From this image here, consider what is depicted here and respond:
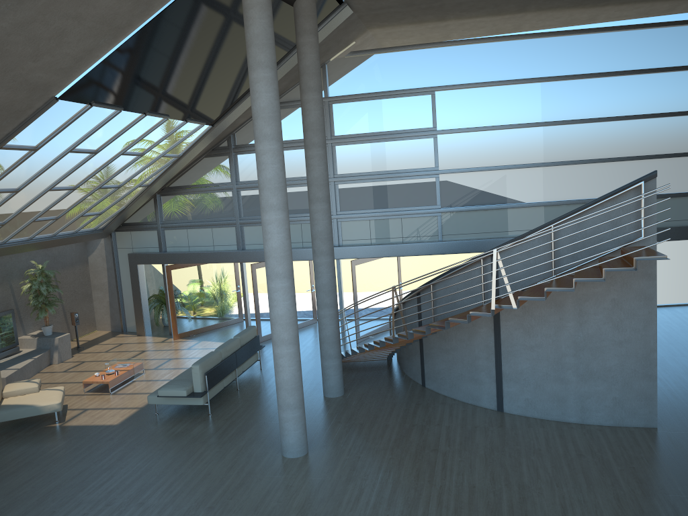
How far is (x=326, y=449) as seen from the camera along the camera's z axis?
8542 mm

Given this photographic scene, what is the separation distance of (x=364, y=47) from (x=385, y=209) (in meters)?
3.99

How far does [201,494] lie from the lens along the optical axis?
296 inches

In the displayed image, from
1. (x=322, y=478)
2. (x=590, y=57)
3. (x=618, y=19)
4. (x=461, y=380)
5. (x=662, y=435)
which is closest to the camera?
(x=322, y=478)

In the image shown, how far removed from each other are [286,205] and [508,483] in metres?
4.50

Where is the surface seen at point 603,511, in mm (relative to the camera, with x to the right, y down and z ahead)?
(2845, 2786, 6544)

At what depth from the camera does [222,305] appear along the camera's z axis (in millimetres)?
16665

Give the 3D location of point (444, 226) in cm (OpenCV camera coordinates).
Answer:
(233, -74, 1382)

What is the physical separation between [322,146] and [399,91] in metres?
4.23

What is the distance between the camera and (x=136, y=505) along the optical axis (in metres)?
7.37

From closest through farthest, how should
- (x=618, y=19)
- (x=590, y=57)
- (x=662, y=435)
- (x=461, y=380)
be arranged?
(x=662, y=435), (x=461, y=380), (x=590, y=57), (x=618, y=19)

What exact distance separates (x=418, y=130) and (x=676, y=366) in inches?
280

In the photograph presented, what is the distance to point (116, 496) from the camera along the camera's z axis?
7.62m

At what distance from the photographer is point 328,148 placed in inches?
552

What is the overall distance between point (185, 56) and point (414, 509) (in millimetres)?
7376

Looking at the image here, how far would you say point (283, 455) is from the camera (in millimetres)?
8438

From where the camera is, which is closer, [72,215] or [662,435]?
[662,435]

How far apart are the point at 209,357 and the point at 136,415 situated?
1.64 meters

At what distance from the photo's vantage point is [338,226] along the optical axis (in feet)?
46.8

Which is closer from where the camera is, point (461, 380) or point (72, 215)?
point (461, 380)

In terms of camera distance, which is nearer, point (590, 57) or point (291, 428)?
point (291, 428)

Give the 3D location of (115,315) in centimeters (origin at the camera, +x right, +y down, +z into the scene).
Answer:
(-653, 164, 1700)

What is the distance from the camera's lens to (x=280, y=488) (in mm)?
7532
